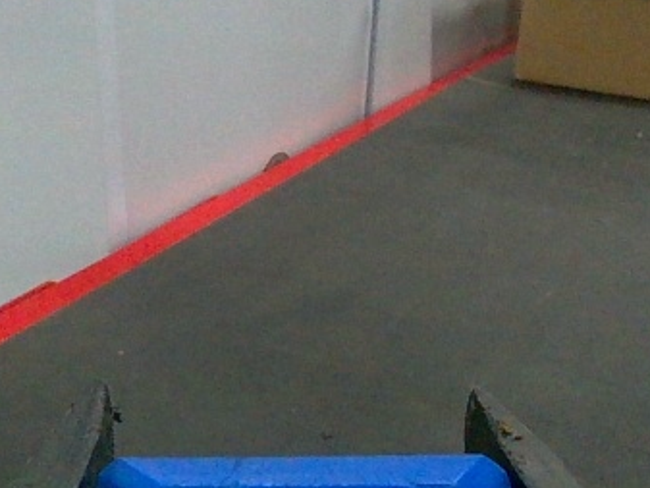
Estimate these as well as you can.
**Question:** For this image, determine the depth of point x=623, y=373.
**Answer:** 25.5 inches from the camera.

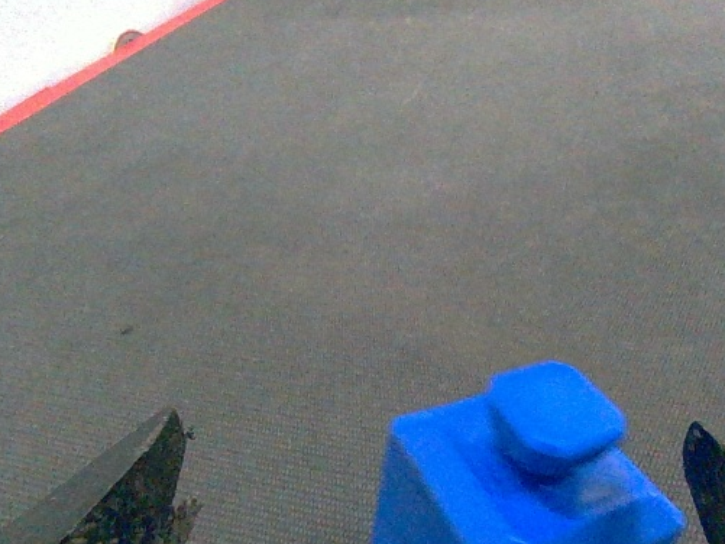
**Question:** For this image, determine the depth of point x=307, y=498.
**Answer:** 7.8 inches from the camera.

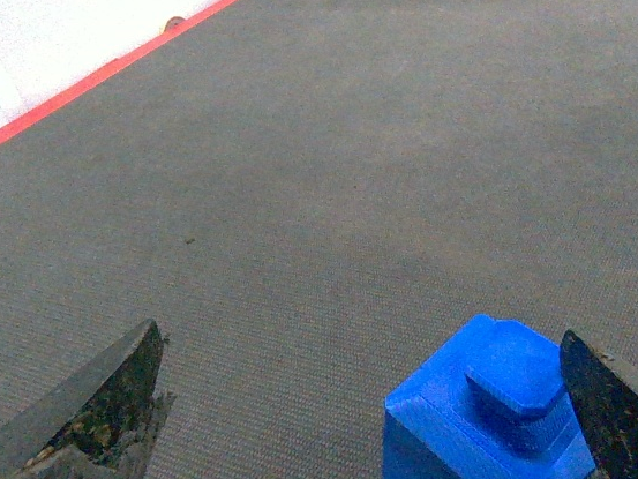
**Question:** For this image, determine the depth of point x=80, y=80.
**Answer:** 23.5 inches from the camera.

